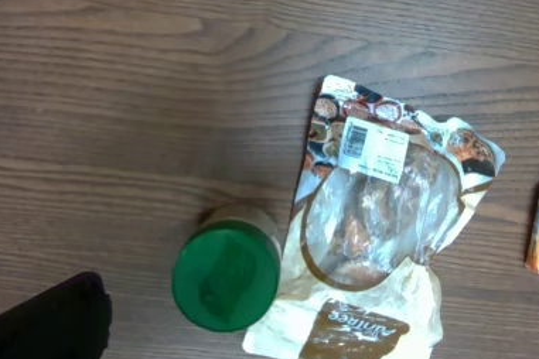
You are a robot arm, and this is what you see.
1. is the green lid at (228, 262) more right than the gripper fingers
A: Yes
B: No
B
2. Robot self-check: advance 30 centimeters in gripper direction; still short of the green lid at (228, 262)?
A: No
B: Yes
A
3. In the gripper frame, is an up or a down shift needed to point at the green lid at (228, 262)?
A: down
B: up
A
